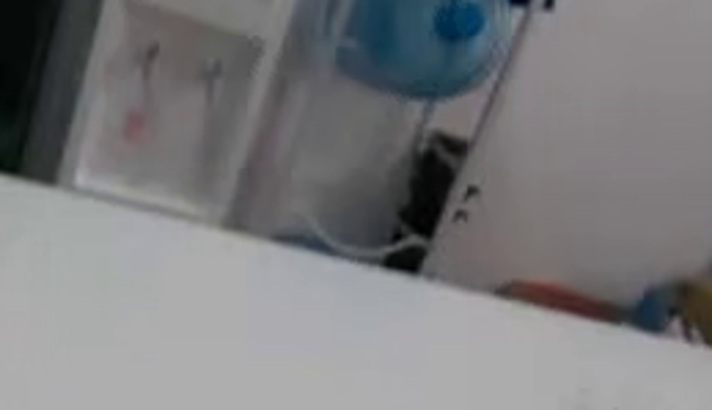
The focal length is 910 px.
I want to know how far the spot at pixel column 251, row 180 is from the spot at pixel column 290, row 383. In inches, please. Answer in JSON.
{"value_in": 59.9}

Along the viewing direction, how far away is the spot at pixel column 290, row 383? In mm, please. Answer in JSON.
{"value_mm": 459}

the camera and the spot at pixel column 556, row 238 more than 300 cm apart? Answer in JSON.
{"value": false}

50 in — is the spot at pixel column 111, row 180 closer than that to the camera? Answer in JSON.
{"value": false}

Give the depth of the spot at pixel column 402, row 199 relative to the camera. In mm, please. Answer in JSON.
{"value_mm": 2074}

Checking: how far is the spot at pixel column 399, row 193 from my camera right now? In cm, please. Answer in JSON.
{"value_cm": 209.3}

